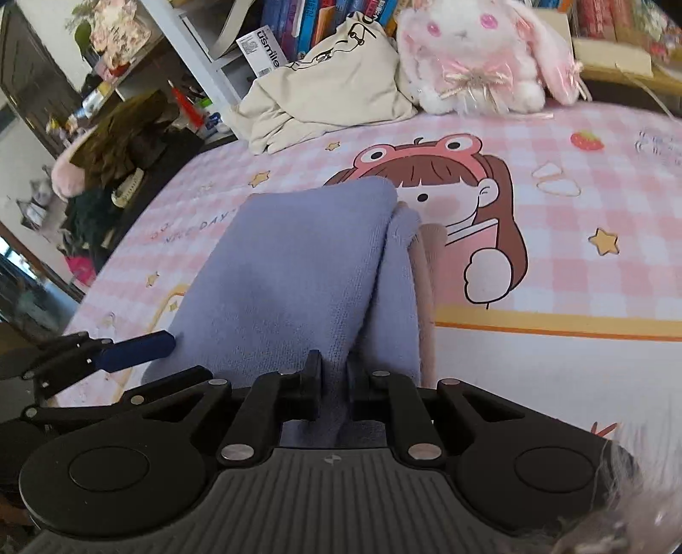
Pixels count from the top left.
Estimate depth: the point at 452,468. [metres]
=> 0.05 m
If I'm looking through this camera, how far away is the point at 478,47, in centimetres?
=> 23 cm
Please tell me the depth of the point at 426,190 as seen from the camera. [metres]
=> 0.26 m
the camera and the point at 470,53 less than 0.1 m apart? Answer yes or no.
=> no
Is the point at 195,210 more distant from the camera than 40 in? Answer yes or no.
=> no
